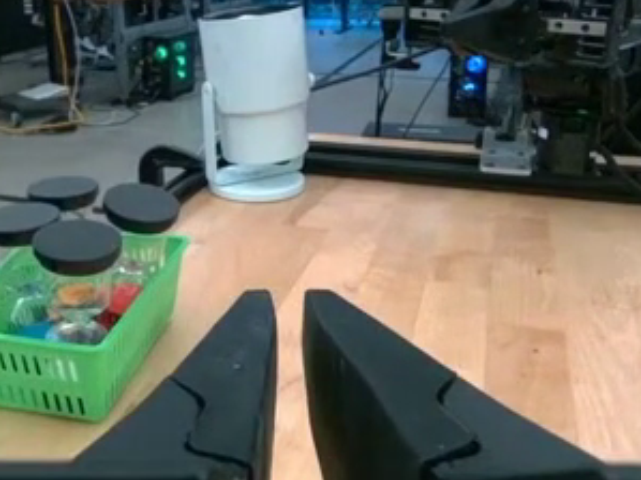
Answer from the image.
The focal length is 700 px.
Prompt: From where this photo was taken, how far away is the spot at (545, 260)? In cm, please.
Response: Somewhere near 59.6 centimetres.

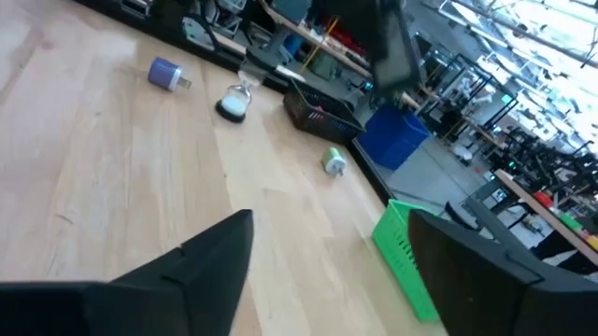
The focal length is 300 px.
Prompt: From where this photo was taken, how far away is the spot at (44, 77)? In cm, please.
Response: Somewhere near 28.5 centimetres.

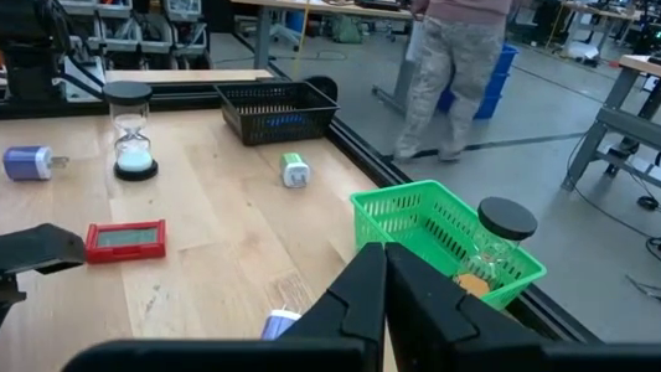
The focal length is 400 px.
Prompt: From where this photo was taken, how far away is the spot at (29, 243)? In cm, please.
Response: Somewhere near 21.8 centimetres.

